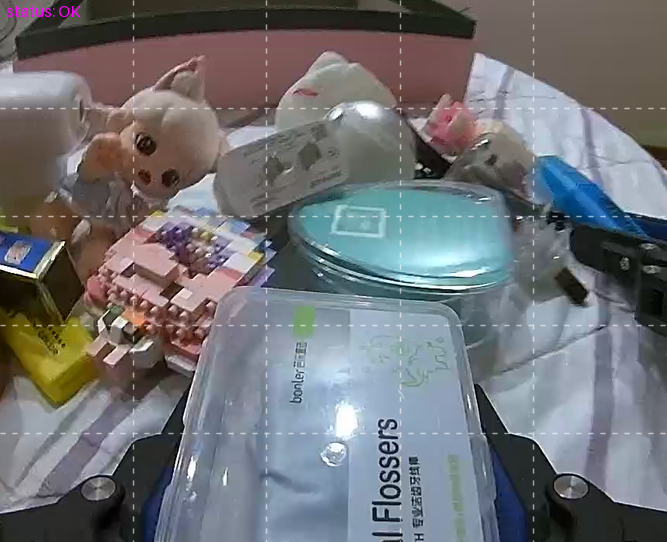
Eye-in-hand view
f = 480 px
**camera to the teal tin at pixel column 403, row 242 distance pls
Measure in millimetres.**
Depth: 139mm.

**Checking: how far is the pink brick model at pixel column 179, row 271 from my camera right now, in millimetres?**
129mm from the camera.

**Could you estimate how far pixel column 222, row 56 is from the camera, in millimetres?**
250mm.

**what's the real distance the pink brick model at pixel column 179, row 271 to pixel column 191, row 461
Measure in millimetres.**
About 64mm, straight-line.

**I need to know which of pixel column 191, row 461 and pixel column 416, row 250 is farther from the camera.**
I'd go with pixel column 416, row 250.

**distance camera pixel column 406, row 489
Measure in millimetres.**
Approximately 78mm.

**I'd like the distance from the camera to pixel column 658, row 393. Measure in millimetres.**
Estimated at 134mm.

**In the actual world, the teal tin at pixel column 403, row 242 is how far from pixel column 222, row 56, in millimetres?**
Best guess: 181mm.

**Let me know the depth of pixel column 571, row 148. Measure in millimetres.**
I'd say 271mm.

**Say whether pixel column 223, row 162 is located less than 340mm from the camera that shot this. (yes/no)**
yes

